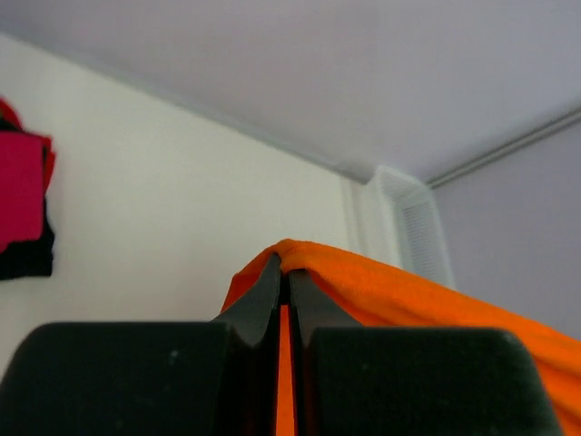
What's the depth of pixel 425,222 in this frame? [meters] 1.045 m
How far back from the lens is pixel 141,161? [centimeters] 63.9 cm
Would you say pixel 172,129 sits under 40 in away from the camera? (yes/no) Yes
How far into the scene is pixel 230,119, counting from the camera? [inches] 31.0 in
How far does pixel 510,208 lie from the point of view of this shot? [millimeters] 894 mm
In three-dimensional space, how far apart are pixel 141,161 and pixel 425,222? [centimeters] 78.6 cm
